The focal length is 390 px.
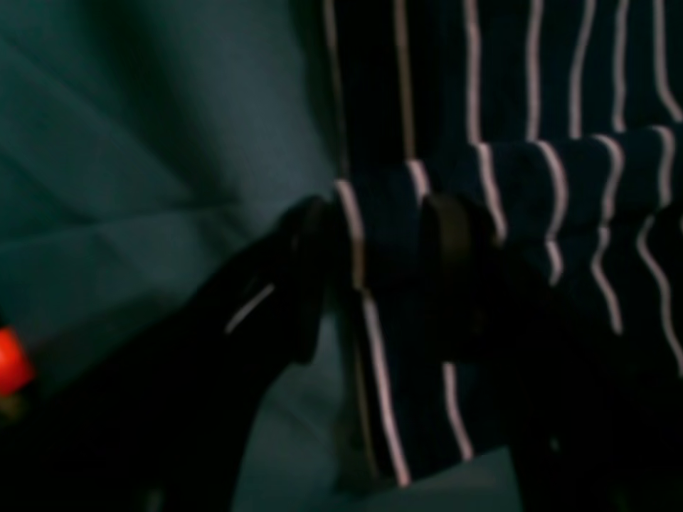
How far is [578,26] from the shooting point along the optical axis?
0.492 ft

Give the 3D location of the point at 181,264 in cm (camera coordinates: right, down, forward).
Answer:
(-5.6, 0.3, 14.4)

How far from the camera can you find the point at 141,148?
143 mm

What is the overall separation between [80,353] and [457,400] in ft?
0.443

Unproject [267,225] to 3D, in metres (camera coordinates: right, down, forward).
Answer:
(-0.026, -0.011, 0.147)

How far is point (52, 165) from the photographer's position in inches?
5.52

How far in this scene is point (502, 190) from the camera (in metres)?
0.133

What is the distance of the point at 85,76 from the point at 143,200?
4.5 cm

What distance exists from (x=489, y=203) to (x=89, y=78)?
0.470 feet

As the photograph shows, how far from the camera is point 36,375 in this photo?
0.454 feet

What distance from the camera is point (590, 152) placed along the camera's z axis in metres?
0.141

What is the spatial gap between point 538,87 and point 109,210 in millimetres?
167

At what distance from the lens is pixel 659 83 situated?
0.530 feet

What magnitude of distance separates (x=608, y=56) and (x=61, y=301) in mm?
234

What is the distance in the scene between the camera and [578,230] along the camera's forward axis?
0.145m

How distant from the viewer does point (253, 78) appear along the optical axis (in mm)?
147

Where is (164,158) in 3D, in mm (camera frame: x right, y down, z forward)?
(-61, -34, 144)

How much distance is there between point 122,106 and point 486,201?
13.0 cm
